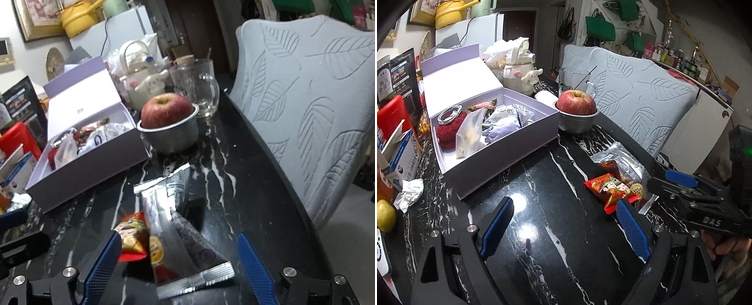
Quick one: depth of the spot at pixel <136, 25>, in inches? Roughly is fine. 36 inches
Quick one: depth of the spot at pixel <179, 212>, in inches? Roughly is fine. 6 inches
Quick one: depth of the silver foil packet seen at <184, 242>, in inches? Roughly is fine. 5 inches
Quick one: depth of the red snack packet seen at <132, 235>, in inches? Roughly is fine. 6 inches
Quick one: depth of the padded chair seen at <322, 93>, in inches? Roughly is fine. 10 inches
